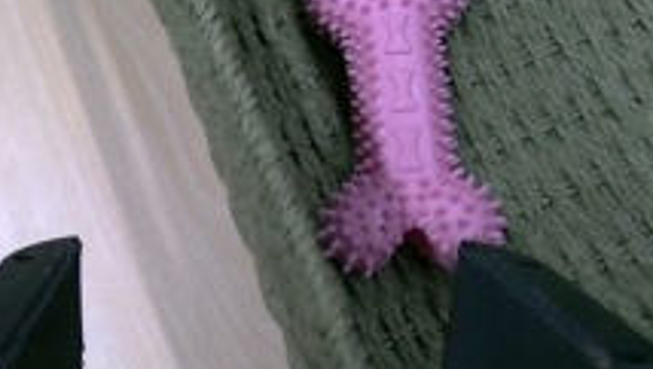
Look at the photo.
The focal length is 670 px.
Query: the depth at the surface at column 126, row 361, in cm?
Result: 23.2 centimetres from the camera.
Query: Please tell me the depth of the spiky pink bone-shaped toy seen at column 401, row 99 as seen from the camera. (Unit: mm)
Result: 229 millimetres or so.
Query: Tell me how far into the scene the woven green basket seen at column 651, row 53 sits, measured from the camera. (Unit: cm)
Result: It's 27.2 centimetres away.
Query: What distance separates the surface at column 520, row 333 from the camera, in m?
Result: Its depth is about 0.087 metres.
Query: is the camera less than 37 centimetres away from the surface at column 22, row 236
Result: Yes
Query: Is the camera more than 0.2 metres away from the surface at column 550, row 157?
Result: Yes
